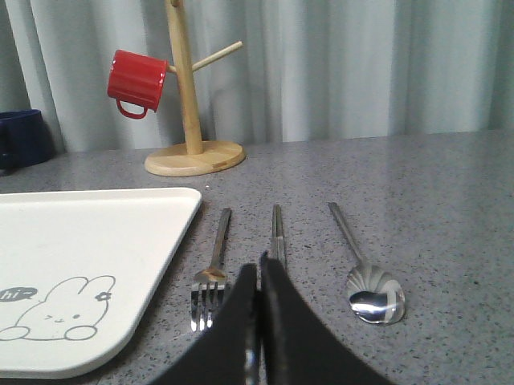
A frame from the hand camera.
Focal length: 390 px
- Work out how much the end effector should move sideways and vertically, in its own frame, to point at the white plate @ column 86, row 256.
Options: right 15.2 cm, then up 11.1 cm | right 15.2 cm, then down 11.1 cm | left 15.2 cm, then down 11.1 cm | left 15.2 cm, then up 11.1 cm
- left 15.2 cm, then down 11.1 cm
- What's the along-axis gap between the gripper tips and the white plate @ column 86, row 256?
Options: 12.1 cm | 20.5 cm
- 20.5 cm
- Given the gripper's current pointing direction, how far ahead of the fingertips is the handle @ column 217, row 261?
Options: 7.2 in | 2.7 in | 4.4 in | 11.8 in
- 7.2 in
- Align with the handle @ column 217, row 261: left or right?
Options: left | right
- left
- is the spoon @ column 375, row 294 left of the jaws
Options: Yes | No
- No
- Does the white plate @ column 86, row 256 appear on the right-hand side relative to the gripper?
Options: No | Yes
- No
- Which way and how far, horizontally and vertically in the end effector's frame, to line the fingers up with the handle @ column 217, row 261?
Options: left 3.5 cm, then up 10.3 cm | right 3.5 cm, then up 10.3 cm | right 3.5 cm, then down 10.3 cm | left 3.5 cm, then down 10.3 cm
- left 3.5 cm, then down 10.3 cm
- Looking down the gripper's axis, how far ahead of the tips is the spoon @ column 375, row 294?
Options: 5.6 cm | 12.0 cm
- 12.0 cm
